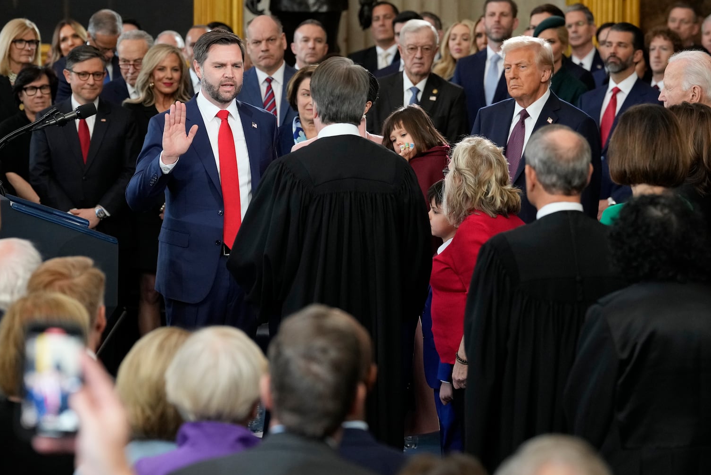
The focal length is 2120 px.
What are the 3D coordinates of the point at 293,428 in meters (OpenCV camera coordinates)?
(-0.12, 0.38, 4.22)

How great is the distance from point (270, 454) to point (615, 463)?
2071 mm

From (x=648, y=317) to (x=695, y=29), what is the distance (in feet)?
44.0

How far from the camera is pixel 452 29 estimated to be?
59.1ft

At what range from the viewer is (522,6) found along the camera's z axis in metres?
22.7

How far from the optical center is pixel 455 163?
831cm

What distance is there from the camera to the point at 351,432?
453 cm

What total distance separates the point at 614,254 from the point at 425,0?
1667 centimetres

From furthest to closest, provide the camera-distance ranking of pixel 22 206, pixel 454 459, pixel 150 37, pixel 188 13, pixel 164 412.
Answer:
1. pixel 188 13
2. pixel 150 37
3. pixel 22 206
4. pixel 164 412
5. pixel 454 459

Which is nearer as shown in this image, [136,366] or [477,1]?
[136,366]

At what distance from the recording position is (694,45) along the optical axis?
17446mm

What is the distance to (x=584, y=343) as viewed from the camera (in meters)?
6.04

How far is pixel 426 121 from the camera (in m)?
10.9

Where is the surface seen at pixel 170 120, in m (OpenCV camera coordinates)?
(-0.79, -0.50, 9.04)

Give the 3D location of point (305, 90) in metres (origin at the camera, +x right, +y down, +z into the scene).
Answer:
(-0.28, -0.81, 11.76)

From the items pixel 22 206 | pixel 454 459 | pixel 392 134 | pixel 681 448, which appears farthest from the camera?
pixel 392 134

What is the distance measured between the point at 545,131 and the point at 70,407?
11.6ft

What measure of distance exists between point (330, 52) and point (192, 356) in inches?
544

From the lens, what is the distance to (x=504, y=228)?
8151mm

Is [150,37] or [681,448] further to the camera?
[150,37]

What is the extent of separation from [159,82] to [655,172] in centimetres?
607

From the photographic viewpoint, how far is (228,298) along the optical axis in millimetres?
9334

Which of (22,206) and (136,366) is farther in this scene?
(22,206)
